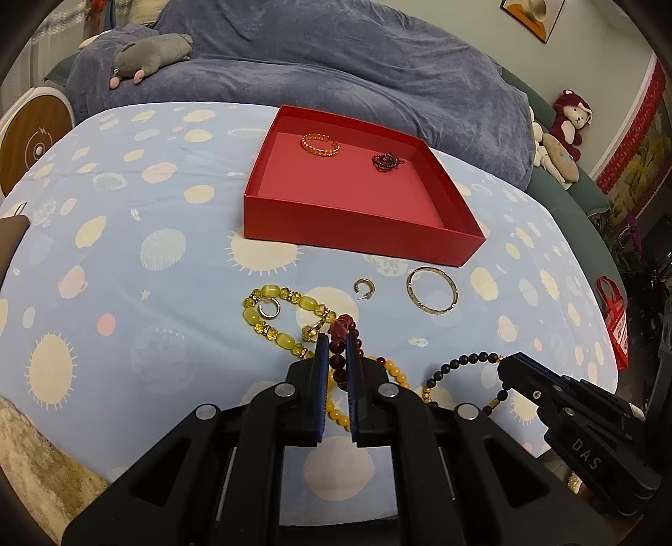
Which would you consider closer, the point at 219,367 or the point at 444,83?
the point at 219,367

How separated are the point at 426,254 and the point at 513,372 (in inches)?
6.00

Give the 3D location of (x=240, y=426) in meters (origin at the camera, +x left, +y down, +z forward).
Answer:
(0.028, 0.045, 0.063)

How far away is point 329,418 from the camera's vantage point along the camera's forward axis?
0.510ft

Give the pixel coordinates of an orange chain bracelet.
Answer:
[320,145]

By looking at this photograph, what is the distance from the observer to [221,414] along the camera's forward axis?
2.46 inches

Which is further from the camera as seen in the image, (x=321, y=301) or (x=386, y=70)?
(x=386, y=70)

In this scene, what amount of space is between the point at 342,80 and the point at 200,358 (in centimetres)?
107.0

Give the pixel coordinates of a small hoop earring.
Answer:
[362, 288]

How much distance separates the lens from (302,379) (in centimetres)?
8.4

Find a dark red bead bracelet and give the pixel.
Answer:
(345, 324)

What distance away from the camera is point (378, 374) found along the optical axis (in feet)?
0.294

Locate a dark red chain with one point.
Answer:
[387, 161]

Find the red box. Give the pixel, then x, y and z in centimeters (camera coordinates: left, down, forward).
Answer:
(360, 229), at (-2.1, -3.8, 22.2)

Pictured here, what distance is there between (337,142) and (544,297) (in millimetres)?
410

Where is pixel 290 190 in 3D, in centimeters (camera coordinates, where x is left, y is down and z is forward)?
(5.2, -9.4, 27.9)

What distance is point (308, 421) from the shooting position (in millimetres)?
66

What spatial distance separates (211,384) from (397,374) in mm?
135

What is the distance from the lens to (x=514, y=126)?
98.5 cm

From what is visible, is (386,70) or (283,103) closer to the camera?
(283,103)

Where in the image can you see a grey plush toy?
(151, 55)

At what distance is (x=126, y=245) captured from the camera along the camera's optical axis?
18.2 centimetres

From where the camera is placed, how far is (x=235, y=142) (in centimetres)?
32.0
